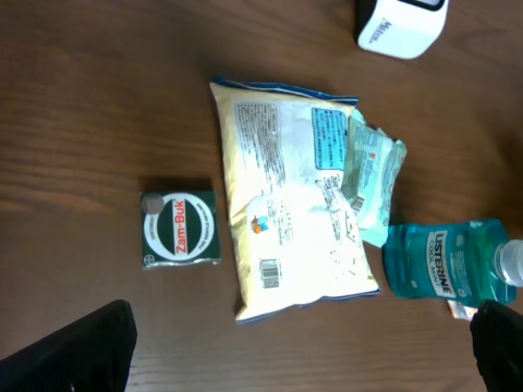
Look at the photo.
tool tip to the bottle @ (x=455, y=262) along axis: 16 cm
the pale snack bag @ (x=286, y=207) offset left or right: left by 1 cm
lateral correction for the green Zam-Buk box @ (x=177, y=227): left by 10 cm
